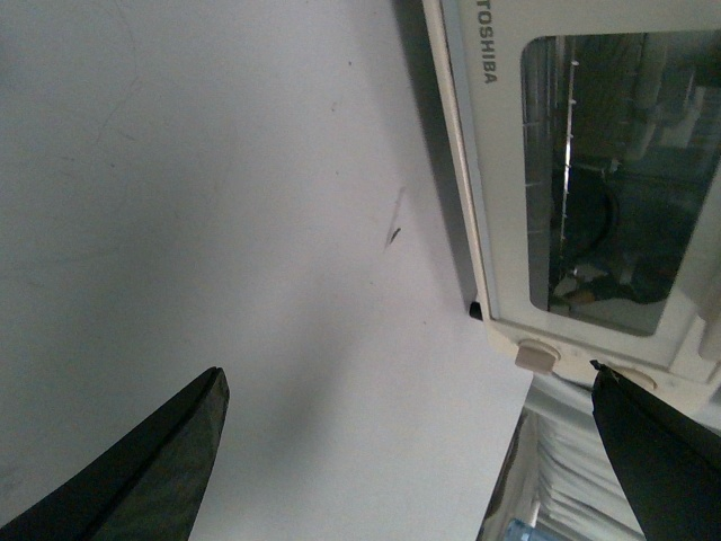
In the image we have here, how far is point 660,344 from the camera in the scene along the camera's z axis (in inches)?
12.12

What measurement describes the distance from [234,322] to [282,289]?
29 mm

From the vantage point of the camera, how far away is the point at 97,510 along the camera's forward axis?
62 millimetres

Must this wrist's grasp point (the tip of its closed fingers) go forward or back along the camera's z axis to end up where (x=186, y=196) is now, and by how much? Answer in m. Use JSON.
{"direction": "forward", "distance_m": 0.051}

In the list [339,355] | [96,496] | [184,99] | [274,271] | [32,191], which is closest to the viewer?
[96,496]

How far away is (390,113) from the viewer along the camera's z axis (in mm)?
248

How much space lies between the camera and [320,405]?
0.831ft

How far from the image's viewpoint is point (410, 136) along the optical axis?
272 mm

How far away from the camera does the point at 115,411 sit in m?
0.147

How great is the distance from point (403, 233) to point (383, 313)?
2.11 inches

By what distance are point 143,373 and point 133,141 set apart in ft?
0.250

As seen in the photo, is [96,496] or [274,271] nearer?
[96,496]

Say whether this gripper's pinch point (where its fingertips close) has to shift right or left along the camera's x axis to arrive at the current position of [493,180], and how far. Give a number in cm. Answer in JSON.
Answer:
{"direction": "right", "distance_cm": 7.2}

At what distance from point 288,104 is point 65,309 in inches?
4.36

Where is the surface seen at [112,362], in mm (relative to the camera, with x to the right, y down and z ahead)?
(-79, 27, 142)

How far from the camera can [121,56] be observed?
0.125 m

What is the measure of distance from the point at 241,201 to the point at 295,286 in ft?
0.174

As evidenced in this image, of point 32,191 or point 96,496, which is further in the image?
point 32,191

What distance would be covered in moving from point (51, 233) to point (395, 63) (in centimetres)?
19.0

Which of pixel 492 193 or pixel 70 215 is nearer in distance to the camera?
pixel 70 215

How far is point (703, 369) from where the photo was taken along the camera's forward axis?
0.301 m

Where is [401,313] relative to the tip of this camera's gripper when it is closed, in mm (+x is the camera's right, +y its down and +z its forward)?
(20, 4, 216)

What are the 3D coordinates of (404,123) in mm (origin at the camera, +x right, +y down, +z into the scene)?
(26, -90, 264)

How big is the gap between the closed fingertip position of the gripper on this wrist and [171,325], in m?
0.095

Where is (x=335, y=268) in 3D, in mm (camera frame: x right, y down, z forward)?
(-13, -4, 234)

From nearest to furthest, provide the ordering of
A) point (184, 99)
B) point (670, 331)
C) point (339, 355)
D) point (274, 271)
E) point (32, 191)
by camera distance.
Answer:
point (32, 191) → point (184, 99) → point (274, 271) → point (339, 355) → point (670, 331)

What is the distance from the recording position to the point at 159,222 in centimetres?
14.6
